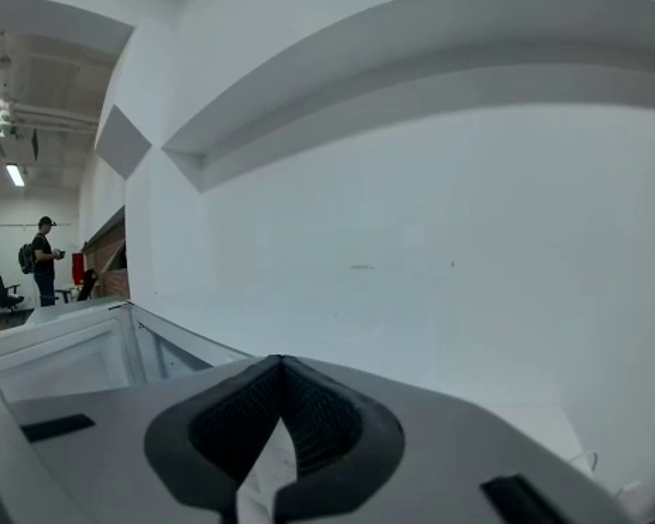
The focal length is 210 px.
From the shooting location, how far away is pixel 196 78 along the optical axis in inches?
16.53

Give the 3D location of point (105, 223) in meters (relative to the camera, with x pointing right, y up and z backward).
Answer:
(-1.783, 0.291, -1.144)

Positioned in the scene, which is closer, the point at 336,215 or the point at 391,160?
the point at 391,160

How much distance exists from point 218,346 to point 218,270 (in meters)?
0.575

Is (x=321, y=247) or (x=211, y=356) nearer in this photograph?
(x=211, y=356)

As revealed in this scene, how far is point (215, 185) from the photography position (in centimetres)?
64.0

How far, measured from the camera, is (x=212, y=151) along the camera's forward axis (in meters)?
0.637

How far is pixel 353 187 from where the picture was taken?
44.7cm

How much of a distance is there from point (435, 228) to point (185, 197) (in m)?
0.765

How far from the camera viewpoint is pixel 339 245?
0.474 meters

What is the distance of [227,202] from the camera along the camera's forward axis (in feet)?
2.025

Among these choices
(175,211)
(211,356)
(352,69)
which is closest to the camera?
(211,356)

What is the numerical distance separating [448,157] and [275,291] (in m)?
0.503

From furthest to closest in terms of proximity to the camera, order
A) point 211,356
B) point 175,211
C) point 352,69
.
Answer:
point 175,211 > point 352,69 > point 211,356

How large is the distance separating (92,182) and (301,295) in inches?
125.06

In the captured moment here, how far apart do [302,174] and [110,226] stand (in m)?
1.985

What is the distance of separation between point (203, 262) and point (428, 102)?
0.812m

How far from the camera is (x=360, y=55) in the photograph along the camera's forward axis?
34.2 cm

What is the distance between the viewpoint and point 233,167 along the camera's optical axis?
59.5 cm

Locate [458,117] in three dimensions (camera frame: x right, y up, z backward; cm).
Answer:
(26.4, 27.0, -34.2)

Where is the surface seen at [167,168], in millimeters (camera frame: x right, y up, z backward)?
(-541, 321, -561)

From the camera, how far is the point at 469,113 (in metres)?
0.332

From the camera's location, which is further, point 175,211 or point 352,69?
point 175,211
